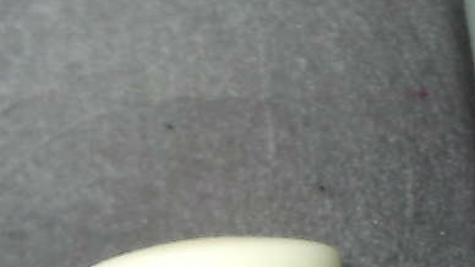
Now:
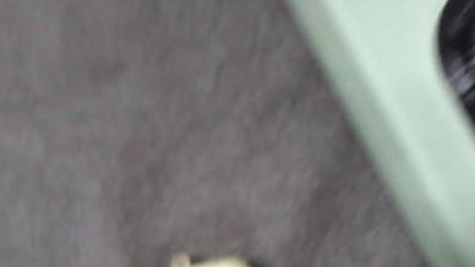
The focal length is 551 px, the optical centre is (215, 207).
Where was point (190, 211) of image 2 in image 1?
out of view
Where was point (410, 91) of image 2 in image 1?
out of view
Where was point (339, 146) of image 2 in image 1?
out of view
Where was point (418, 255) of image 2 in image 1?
out of view
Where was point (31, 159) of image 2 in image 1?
out of view
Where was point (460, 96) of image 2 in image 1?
out of view
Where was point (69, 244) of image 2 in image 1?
out of view
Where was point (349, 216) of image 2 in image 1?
out of view
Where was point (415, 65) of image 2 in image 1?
out of view
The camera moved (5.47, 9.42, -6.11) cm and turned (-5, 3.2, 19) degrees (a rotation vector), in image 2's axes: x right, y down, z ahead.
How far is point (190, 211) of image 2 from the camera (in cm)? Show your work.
In image 1: out of view, so can't triangulate
Depth by eye: about 19.1 cm
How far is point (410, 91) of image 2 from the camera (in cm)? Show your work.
In image 1: out of view, so can't triangulate
Depth by eye: about 14.2 cm
